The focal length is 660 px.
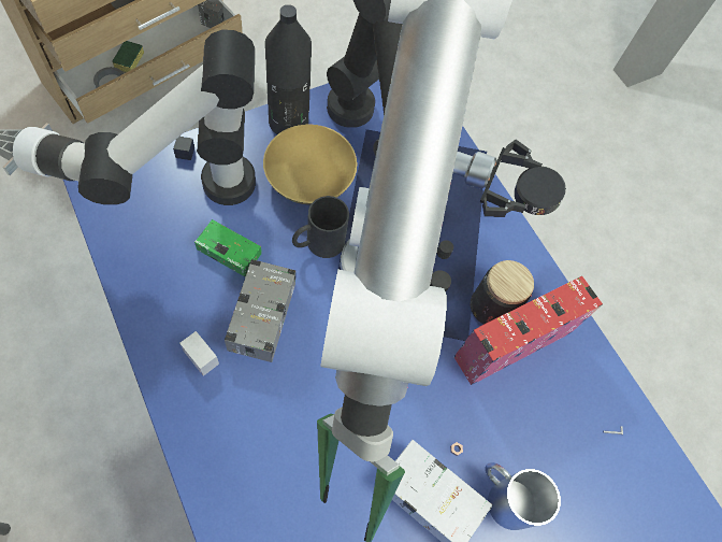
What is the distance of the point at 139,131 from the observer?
104.9cm

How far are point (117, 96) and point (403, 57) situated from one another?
5.170 ft

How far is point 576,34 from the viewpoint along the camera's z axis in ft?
8.18

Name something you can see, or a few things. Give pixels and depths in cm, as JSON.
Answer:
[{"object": "jar", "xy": [502, 290], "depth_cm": 117.6}, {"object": "cube", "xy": [184, 147], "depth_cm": 135.1}, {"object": "bottle", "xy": [288, 72], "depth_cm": 124.3}, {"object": "mug", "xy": [524, 498], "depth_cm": 115.1}]

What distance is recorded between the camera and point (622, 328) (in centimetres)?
200.2

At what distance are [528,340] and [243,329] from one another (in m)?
0.49

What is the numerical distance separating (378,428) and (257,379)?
0.52m

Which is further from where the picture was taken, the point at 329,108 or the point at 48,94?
the point at 48,94

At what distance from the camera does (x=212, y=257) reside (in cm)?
128.3

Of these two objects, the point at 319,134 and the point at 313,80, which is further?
the point at 313,80

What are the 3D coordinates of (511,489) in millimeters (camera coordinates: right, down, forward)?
(259, 376, 1155)

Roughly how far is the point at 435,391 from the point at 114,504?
955mm

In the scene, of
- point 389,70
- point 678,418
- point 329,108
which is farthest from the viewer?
point 678,418

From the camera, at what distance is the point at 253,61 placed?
1.06m

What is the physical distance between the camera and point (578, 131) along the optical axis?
2.30 m

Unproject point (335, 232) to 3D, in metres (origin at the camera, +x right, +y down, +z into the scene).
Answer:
(-0.047, -0.071, 1.221)

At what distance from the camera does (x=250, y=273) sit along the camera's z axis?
121.4cm

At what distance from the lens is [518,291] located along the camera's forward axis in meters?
1.18
